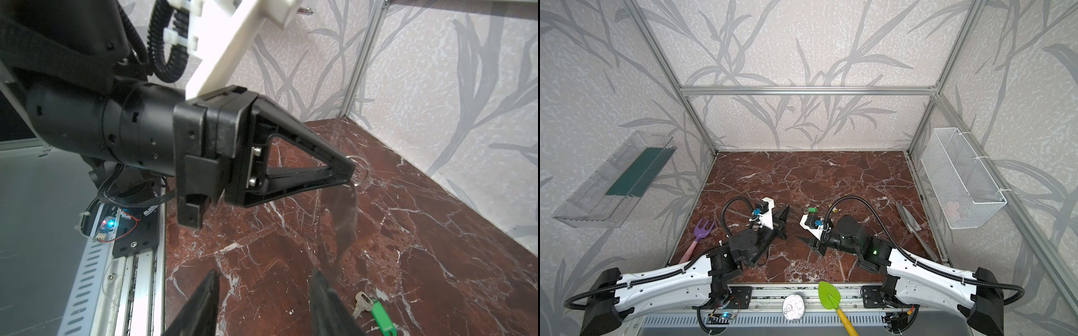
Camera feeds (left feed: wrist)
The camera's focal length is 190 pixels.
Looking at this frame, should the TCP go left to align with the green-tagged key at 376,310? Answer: No.
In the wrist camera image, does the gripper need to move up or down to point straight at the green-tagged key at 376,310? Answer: Down.
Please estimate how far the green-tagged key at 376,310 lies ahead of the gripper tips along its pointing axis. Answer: 0.109 metres.
